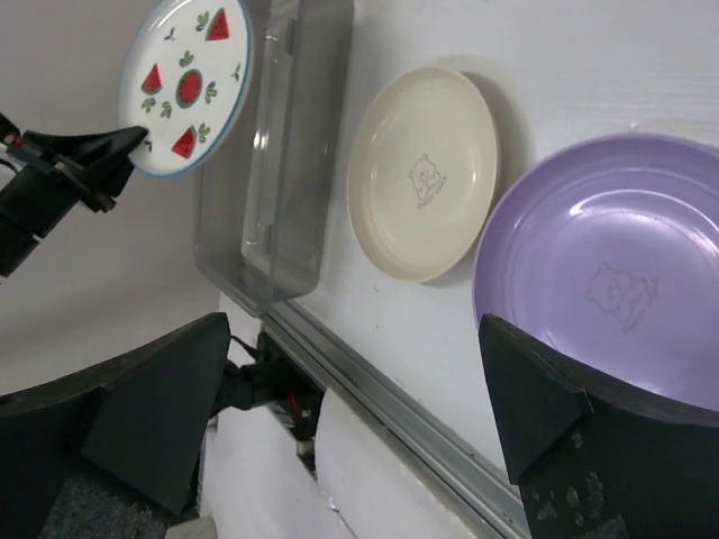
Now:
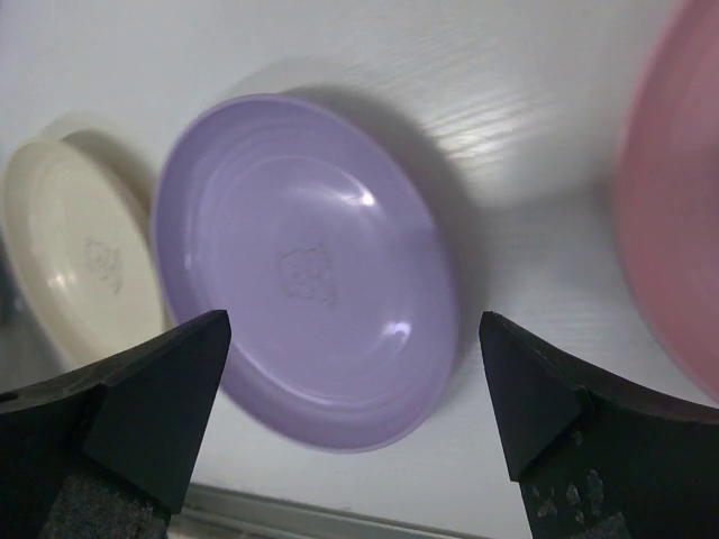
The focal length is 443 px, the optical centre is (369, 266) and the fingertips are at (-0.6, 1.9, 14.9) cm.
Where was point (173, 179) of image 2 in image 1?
[548, 168]
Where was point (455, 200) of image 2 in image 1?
out of view
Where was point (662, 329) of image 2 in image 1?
out of view
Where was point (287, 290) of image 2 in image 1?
[591, 294]
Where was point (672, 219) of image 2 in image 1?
out of view
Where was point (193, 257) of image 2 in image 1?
[523, 222]
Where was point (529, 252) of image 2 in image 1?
out of view
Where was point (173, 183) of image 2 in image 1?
[545, 171]
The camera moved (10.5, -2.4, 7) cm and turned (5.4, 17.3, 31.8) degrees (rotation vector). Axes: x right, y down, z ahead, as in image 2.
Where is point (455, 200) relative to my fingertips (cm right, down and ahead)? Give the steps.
Same point in image 1: out of view, so can't triangulate
Estimated depth ≈ 19.9 cm
Right of the camera = (x − centre x) × depth ÷ focal length = (455 − 369) × 19.9 ÷ 443 = 3.9 cm
Down from the camera = (y − centre y) × depth ÷ focal length = (200 − 266) × 19.9 ÷ 443 = -3.0 cm
Offset = (right, down, depth) − fingertips = (3.9, -3.0, 19.9) − (-0.6, 1.9, 14.9) = (4.5, -4.9, 5.0) cm
Between the fingers? no
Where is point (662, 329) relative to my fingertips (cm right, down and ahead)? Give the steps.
Same point in image 1: out of view, so can't triangulate
Estimated depth ≈ 15.8 cm
Right of the camera ≈ 10.6 cm
Down from the camera ≈ 2.3 cm
Offset = (right, down, depth) − fingertips = (10.6, 2.3, 15.8) − (-0.6, 1.9, 14.9) = (11.2, 0.4, 0.9) cm
Between the fingers? no
